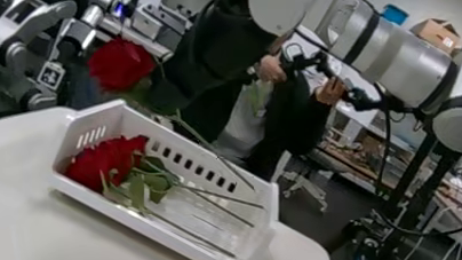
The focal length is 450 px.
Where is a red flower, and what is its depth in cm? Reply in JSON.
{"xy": [116, 160], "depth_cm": 71.9}
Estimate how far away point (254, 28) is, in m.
0.525
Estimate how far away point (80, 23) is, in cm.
198.2
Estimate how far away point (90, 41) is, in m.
1.980
